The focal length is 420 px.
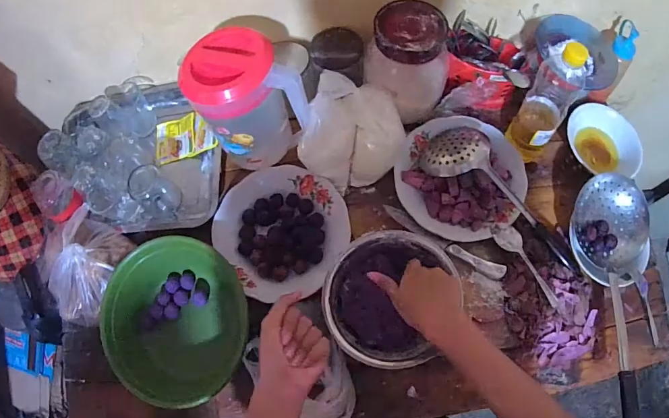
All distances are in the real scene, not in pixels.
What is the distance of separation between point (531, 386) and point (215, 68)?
0.512 m

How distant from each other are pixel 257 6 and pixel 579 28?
0.521 metres

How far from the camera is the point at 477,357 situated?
385 millimetres

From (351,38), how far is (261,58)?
0.640 feet

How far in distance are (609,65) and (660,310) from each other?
0.444m

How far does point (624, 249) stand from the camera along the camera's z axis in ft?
1.811

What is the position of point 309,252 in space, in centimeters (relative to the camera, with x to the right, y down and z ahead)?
(-3.7, 6.4, 60.8)

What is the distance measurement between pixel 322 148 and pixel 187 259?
0.896 feet

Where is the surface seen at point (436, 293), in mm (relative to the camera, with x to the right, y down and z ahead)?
(116, 97, 461)

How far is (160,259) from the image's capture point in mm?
616

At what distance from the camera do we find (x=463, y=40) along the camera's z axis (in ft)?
2.004

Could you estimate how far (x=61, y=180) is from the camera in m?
0.601

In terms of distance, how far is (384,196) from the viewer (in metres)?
0.643

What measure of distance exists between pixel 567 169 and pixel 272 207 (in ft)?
1.661

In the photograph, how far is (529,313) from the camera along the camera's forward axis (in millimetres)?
549

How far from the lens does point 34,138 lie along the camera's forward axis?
705 millimetres

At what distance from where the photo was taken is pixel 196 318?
24.20 inches

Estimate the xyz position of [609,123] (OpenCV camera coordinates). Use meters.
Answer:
(0.485, -0.162, 0.615)
